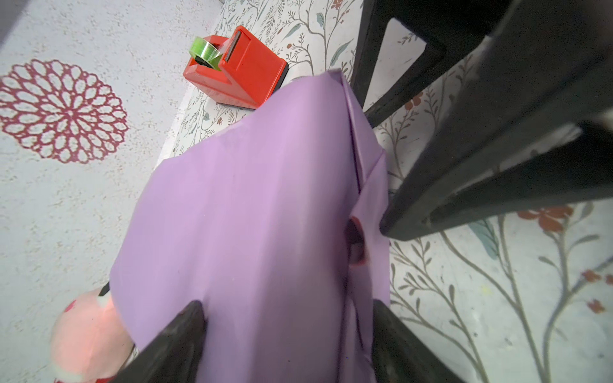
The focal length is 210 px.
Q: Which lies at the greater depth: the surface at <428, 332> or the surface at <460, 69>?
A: The surface at <460, 69>.
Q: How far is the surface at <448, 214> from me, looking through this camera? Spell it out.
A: Eight centimetres.
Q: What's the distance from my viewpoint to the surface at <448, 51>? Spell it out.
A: Eleven centimetres.
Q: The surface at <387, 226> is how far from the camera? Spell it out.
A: Nine centimetres.
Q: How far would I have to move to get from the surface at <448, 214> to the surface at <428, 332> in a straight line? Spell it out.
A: Six centimetres.
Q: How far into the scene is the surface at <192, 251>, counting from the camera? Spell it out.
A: Twelve centimetres.
